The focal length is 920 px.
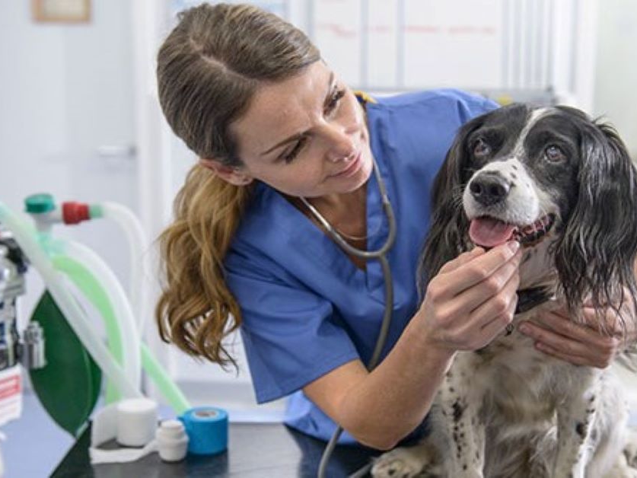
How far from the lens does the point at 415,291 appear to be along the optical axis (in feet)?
4.83

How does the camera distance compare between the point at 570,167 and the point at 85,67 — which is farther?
the point at 85,67

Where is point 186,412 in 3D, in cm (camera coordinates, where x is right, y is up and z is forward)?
(-23, -31, 165)

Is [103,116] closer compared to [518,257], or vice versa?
[518,257]

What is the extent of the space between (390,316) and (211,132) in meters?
0.40

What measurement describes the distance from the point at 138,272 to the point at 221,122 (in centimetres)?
79

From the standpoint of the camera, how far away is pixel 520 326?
50.4 inches

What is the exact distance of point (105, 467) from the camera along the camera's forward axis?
61.3 inches

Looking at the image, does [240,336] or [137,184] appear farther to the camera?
[137,184]

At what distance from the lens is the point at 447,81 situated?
315 centimetres

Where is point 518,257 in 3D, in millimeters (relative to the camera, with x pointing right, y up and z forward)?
(242, -23, 1104)

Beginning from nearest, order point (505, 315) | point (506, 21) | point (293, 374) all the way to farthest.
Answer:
1. point (505, 315)
2. point (293, 374)
3. point (506, 21)

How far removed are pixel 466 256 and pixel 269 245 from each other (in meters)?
0.47

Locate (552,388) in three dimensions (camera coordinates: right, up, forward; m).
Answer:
(0.34, -0.22, 1.32)

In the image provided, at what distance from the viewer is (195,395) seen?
3413mm

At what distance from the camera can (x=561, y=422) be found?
1337mm

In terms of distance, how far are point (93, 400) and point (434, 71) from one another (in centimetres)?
168

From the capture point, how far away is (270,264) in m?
1.48

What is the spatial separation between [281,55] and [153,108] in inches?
78.9

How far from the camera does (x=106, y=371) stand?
1878 millimetres

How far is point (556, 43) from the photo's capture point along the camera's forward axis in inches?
123

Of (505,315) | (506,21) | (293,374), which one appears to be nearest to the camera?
(505,315)

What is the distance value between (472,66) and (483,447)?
6.53 feet
